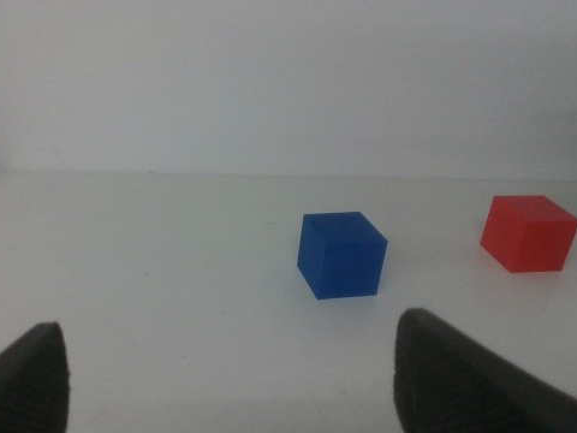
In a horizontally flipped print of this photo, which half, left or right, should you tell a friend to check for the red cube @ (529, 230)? left
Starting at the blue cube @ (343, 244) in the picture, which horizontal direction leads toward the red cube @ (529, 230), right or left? right
